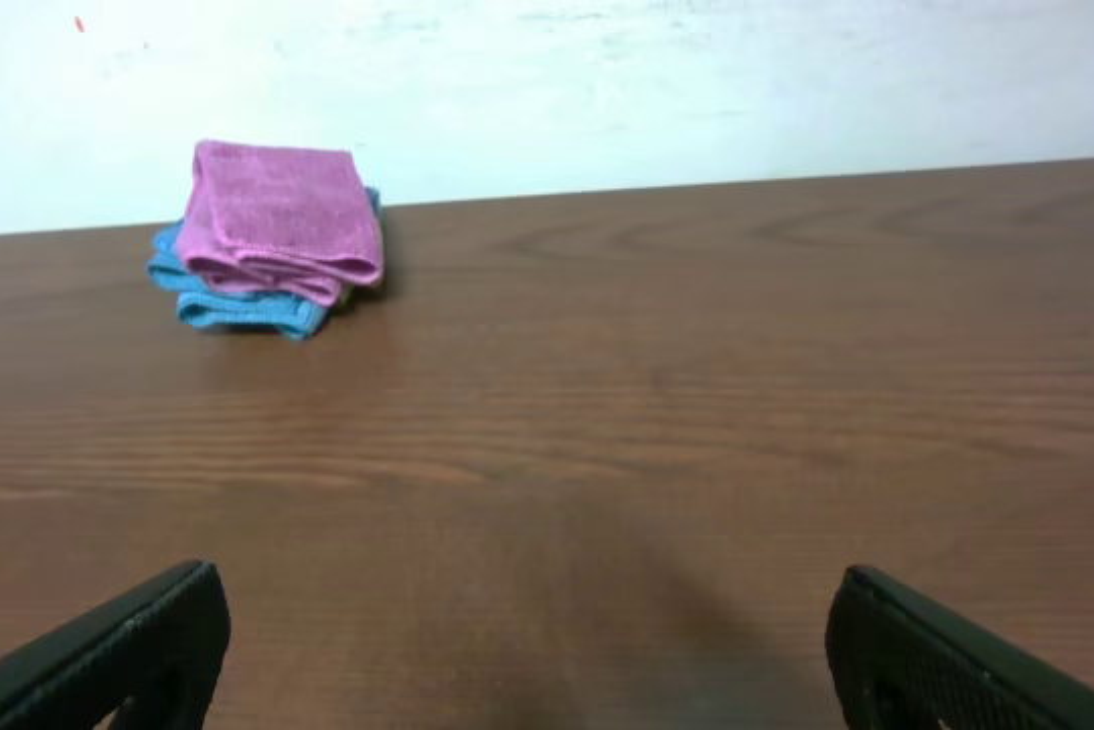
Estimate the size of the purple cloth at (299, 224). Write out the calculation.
Actual span ≈ 12.2 cm
Edge pixels: (186, 212), (379, 234)
Span in pixels = √((379 − 186)² + (234 − 212)²) = 194 px
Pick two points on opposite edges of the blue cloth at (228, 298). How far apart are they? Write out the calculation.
Actual span ≈ 10.6 cm
Edge pixels: (155, 255), (298, 340)
Span in pixels = √((298 − 155)² + (340 − 255)²) = 166 px
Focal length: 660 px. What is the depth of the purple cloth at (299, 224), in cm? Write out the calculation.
Distance = focal length × actual span ÷ span in pixels = 660 × 12.2 ÷ 194 = 41.5 cm
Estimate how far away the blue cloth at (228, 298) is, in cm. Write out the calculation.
Distance = focal length × actual span ÷ span in pixels = 660 × 10.6 ÷ 166 = 42.1 cm
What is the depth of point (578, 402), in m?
0.373
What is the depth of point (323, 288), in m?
0.444
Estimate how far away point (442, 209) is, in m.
0.610
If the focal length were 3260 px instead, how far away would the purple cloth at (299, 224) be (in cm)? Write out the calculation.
Distance = focal length × actual span ÷ span in pixels = 3260 × 12.2 ÷ 194 = 205.0 cm
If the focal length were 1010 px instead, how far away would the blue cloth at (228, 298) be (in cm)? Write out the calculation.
Distance = focal length × actual span ÷ span in pixels = 1010 × 10.6 ÷ 166 = 64.5 cm
